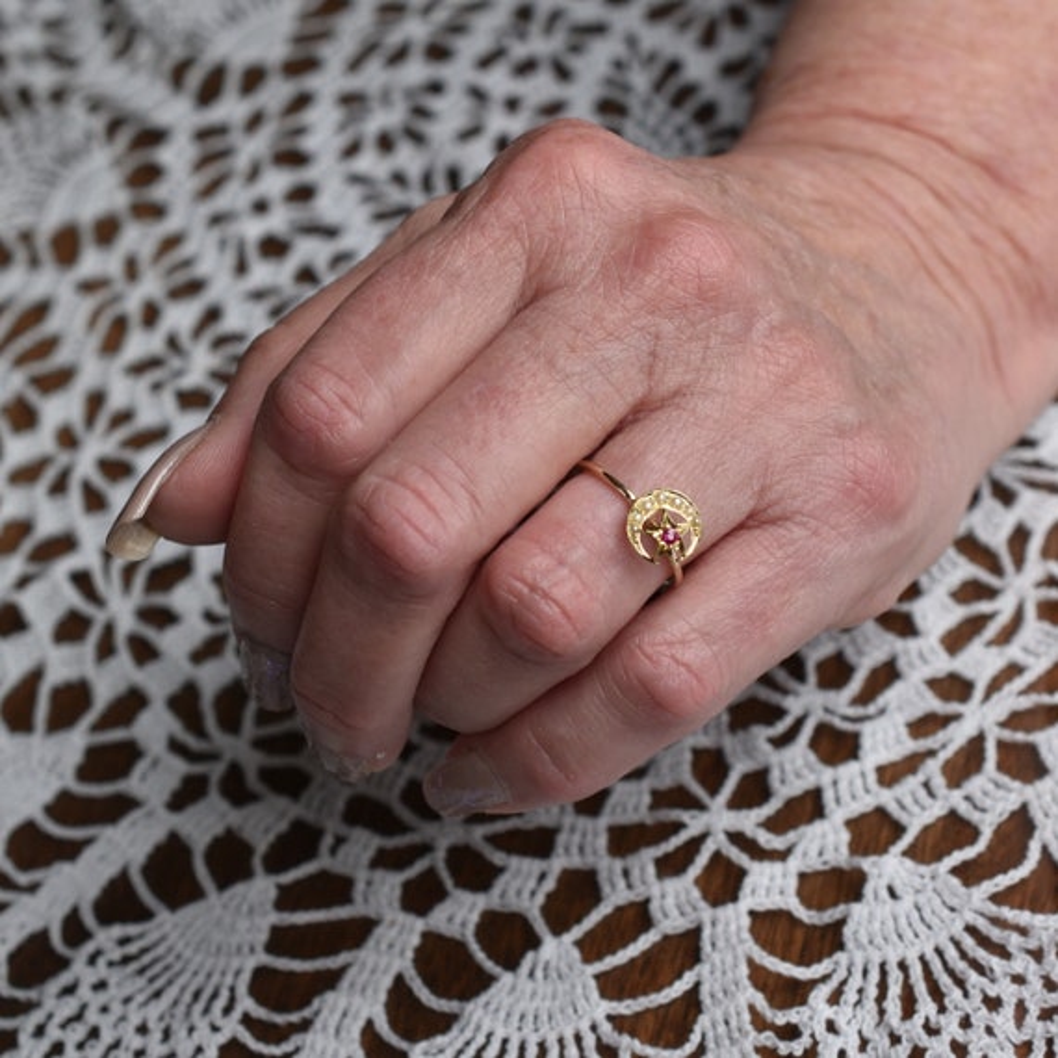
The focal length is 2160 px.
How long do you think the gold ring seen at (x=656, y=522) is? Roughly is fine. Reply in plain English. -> Around 0.02 m, longest side.
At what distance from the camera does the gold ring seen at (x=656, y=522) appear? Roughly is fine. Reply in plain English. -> I'd estimate 0.29 m.
